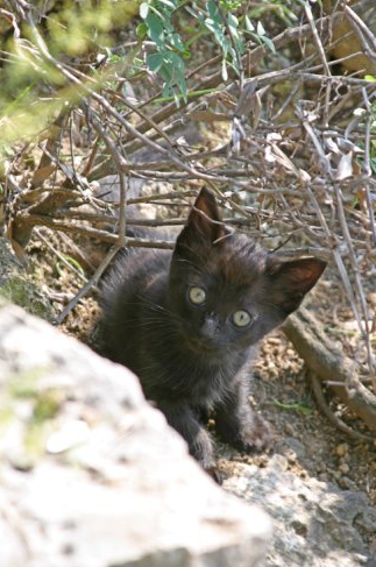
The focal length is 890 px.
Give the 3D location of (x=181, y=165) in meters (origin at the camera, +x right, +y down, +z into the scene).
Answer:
(-0.02, -0.38, 2.89)

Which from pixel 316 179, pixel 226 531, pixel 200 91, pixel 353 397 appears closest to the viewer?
pixel 226 531

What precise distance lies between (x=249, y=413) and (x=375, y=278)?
148 cm

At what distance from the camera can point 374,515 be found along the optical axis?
412 cm

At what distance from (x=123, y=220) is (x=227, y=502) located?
189 cm

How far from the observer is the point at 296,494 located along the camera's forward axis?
13.3 ft

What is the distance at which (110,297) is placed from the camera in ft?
15.4

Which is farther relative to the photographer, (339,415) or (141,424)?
(339,415)

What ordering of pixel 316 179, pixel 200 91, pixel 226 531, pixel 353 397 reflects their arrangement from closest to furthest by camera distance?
pixel 226 531
pixel 316 179
pixel 200 91
pixel 353 397

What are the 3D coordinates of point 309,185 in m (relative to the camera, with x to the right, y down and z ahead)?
(0.38, -0.31, 2.84)

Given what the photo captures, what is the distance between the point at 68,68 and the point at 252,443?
6.67 feet

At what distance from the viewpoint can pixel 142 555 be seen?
1.50 meters

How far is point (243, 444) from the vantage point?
430 cm

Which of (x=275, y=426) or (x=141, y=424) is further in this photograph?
(x=275, y=426)

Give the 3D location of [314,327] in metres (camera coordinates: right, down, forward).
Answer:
(0.67, 0.23, 4.70)

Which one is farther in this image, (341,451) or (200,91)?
(341,451)

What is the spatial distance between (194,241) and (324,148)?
3.44 feet

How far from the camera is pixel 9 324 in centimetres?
197

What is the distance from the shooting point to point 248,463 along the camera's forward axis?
13.9 ft

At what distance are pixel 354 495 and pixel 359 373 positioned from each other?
25.4 inches

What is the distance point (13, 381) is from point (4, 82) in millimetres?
2947

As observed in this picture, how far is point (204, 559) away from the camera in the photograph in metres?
1.55

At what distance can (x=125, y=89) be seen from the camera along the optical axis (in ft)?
13.6
